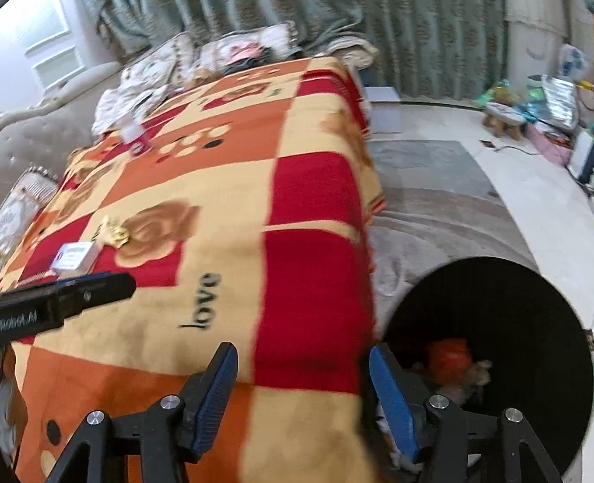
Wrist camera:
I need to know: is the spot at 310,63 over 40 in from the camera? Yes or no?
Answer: No.
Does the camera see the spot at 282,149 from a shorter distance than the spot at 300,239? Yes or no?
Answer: No.
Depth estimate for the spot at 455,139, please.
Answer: 47.0 in.
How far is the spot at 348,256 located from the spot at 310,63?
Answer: 31.9 in.
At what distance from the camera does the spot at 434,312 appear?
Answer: 8.4 in.
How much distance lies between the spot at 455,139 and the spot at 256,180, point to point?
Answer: 53.3 in.
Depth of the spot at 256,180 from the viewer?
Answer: 11.5 in.
